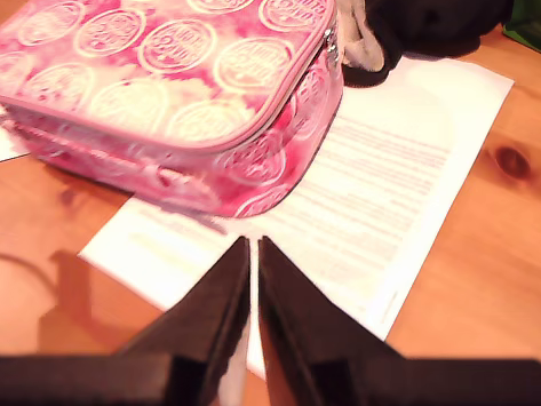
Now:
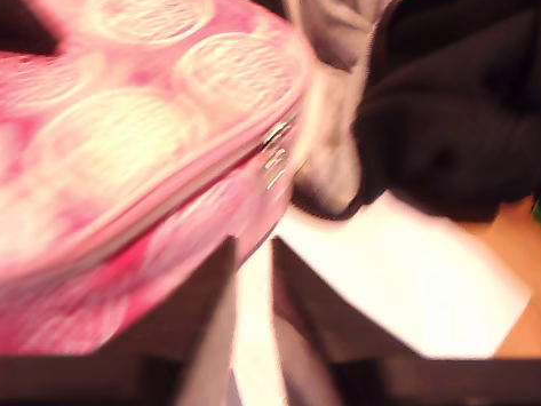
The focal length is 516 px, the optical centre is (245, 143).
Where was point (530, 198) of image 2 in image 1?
[499, 25]
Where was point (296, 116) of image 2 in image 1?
[334, 23]
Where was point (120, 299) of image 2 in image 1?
[282, 148]
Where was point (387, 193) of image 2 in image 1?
[403, 56]
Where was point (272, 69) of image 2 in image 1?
[310, 2]
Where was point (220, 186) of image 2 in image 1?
[309, 76]
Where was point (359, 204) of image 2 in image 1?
[388, 69]
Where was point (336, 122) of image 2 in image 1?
[353, 24]
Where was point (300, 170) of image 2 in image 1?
[343, 61]
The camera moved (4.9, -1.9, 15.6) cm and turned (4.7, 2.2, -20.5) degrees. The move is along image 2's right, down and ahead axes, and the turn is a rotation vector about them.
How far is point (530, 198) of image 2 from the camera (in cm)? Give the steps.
In image 1: (499, 25)
Lens distortion: small
Without the rotation = (499, 25) rotated by (-4.7, -2.2, 20.5) degrees = (490, 160)
Disparity in x = 490 - 530 = -40 px
Pixels from centre = 490 - 245 = 245 px
Depth = (focal length * move right - pixels from centre * move ahead) / disparity = (516 * 4.9 - 245 * 15.6) / (-40) = (2528.4 - 3822) / (-40) = -1293.6 / (-40) = 32.3 cm
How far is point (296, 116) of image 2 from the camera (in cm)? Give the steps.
In image 1: (334, 23)
Lens distortion: small
Without the rotation = (334, 23) rotated by (-4.7, -2.2, 20.5) degrees = (341, 101)
Disparity in x = 341 - 296 = 45 px
Pixels from centre = 341 - 245 = 96 px
Depth = (focal length * move right - pixels from centre * move ahead) / disparity = (516 * 4.9 - 96 * 15.6) / 45 = (2528.4 - 1497.6) / 45 = 1030.8 / 45 = 22.9 cm
